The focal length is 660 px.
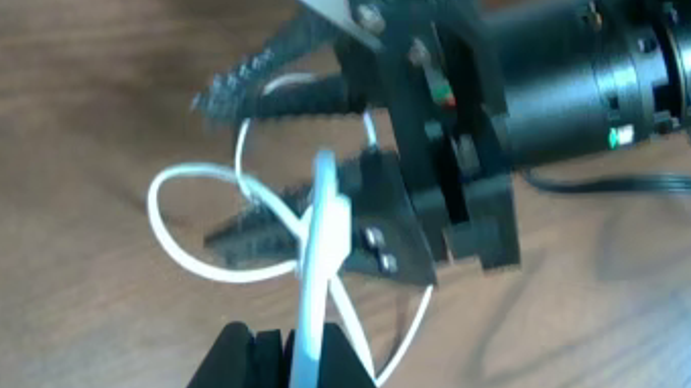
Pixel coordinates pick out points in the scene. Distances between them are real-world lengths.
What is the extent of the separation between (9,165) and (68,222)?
1.64 inches

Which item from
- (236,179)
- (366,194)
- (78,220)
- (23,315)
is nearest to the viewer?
(366,194)

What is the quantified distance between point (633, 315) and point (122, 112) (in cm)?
37.5

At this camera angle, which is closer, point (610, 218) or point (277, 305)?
point (277, 305)

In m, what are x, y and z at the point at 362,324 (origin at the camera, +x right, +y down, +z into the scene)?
(0.009, 0.074, 0.393)

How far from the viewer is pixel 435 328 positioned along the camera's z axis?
1.363 ft

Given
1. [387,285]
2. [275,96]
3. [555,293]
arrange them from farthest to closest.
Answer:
1. [555,293]
2. [387,285]
3. [275,96]

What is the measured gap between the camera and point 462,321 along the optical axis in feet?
1.396

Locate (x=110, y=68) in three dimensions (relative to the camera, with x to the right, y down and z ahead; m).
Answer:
(-0.133, -0.071, 0.358)

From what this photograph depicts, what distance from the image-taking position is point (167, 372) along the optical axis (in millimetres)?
335

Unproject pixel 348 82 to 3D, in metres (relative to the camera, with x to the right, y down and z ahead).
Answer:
(0.001, -0.045, 0.262)

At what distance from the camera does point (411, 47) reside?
0.200 m

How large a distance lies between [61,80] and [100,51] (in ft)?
0.093

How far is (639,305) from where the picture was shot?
49.9 centimetres

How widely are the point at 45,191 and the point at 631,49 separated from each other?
27.2 centimetres

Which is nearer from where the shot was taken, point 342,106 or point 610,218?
point 342,106

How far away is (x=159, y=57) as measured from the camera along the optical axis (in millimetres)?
374

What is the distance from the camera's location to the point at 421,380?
0.402 m

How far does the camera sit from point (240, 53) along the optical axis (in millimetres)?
399

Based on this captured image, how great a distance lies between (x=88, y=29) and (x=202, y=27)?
2.69 inches

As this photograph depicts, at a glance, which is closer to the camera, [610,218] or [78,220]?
[78,220]

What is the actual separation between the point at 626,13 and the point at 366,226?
0.103 metres

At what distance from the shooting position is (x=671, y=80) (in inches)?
8.07
